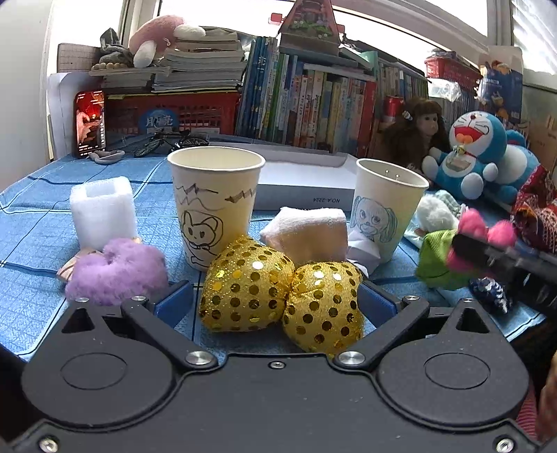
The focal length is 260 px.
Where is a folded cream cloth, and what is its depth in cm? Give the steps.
Position in the image: (310, 233)
Opposite edges: (260, 235), (347, 237)
Size in the image = √((347 − 260)² + (237 − 235)²) = 87 px
Actual size ≈ 7.1 cm
Depth = focal length × actual size / size in the image = 260 × 7.1 / 87 = 21.2 cm
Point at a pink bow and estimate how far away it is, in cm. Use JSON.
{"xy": [484, 226], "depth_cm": 14.5}
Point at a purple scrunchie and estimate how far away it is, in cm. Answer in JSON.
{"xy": [114, 268], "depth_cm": 14.3}
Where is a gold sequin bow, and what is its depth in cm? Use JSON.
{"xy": [278, 296], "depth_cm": 15.5}
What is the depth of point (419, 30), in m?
0.648
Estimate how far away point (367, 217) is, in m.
0.234
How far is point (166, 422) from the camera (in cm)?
3.7
